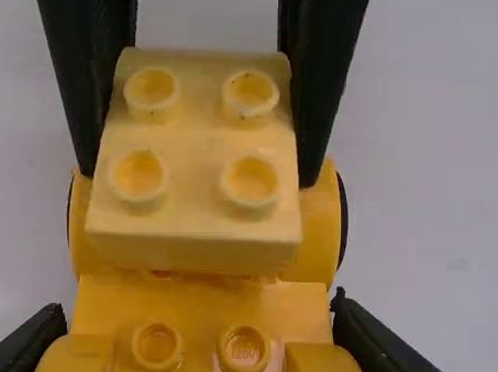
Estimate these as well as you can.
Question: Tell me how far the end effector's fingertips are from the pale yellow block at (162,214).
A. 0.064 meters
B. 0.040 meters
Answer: B.

